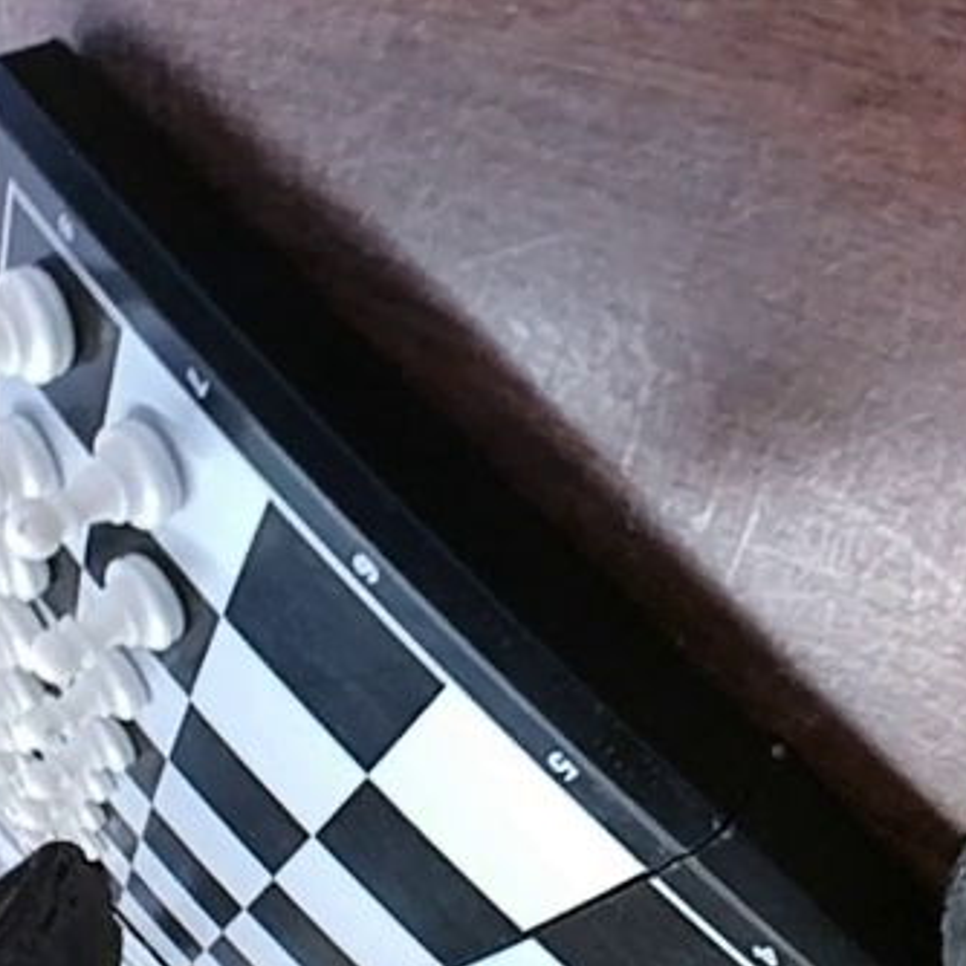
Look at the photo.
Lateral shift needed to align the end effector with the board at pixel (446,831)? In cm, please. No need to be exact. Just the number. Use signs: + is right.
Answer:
-1
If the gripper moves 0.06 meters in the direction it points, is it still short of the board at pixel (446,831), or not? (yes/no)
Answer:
No
